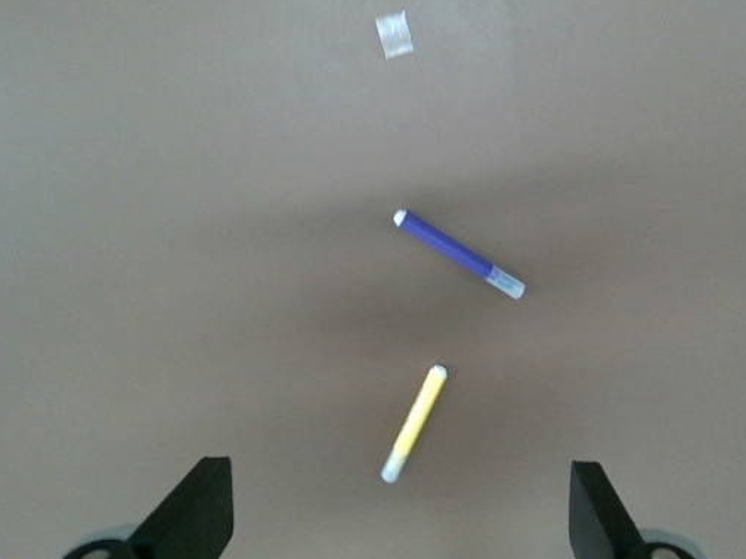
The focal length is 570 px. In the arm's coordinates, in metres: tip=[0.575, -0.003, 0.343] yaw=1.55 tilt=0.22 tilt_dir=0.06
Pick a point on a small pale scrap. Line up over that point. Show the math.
Small pale scrap: at (393, 27)
Going straight down, the gripper lands at: (419, 205)
Offset right in the picture: about -0.017 m
Offset up in the picture: about 0.146 m
Picture right, in the arm's axes = (cos(yaw), sin(yaw)) = (cos(1.55), sin(1.55)) = (0.021, 1.000)
Picture up, in the arm's axes = (-sin(yaw), cos(yaw)) = (-1.000, 0.021)
Move = offset right * picture right + offset up * picture up = -0.017 * (0.021, 1.000) + 0.146 * (-1.000, 0.021) = (-0.146, -0.014) m
New position = tip + move = (0.575, -0.003) + (-0.146, -0.014) = (0.429, -0.017) m
Distance to move = sqrt((-0.146)^2 + (-0.014)^2) = 0.147 m
Already lined up (within 0.02 m)? 0.147 >= 0.02, so no
